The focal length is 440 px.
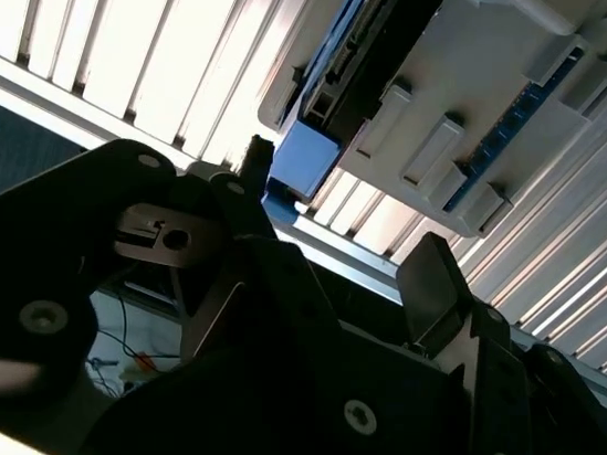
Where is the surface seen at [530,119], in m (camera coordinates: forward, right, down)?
(0.314, 0.165, -0.078)

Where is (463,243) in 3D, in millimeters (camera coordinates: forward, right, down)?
(374, 138, 14)

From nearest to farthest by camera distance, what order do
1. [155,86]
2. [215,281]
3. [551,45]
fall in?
[215,281] < [551,45] < [155,86]

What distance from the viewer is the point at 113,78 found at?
0.32 meters

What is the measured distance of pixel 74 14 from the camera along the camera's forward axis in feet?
0.98

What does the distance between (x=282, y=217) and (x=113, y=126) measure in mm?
208

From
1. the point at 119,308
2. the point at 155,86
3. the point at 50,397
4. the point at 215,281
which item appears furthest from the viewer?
the point at 119,308

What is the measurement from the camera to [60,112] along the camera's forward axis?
1.096 ft

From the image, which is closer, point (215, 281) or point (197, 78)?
point (215, 281)

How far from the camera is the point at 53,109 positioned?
33.3cm

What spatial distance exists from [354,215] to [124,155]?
280mm

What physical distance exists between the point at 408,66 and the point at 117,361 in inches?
56.33

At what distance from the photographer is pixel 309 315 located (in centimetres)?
7.7

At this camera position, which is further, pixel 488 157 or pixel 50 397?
pixel 488 157

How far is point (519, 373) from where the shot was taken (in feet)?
0.29

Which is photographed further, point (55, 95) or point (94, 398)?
point (55, 95)

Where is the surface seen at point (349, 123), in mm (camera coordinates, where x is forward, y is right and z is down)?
(173, 18, -41)

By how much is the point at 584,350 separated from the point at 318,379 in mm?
475

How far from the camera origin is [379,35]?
6.16 inches

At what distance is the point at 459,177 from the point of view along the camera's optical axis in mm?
319

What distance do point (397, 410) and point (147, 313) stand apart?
4.436 feet

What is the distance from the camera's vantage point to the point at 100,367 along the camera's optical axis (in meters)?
1.45

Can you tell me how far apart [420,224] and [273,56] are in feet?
0.58
